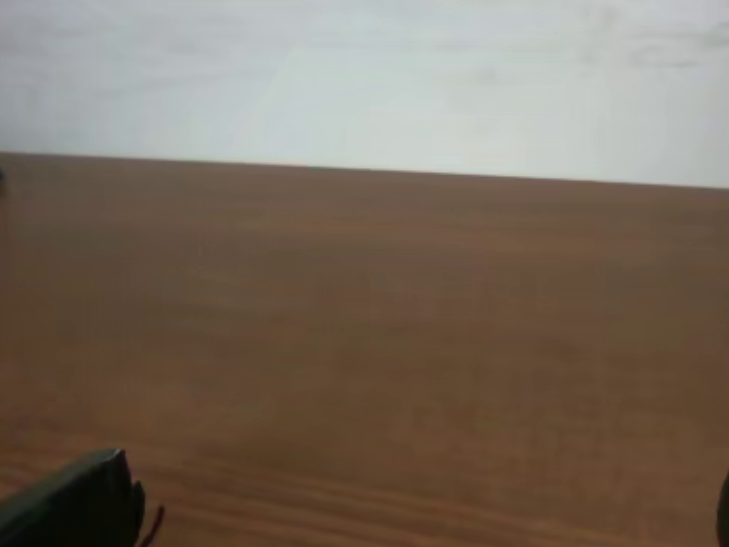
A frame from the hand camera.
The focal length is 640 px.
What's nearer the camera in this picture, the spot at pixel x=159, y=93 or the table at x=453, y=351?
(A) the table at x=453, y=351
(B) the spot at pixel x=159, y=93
(A) the table at x=453, y=351
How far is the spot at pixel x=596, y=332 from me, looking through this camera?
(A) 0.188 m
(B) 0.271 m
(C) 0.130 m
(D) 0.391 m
(D) 0.391 m
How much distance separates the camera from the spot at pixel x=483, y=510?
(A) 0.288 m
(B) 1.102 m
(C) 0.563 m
(A) 0.288 m
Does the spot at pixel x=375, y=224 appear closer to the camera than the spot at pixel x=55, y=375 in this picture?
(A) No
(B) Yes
(A) No
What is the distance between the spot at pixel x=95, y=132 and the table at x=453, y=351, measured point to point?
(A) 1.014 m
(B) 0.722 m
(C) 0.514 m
(C) 0.514 m
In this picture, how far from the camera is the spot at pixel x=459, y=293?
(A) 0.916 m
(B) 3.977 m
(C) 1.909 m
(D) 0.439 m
(D) 0.439 m
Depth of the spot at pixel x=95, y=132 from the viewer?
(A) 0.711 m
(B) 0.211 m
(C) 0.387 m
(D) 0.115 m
(A) 0.711 m
